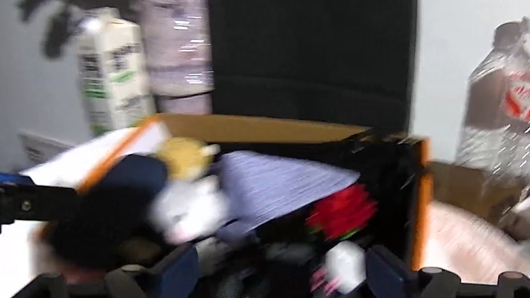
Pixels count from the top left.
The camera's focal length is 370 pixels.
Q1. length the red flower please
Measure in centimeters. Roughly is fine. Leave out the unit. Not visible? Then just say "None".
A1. 6

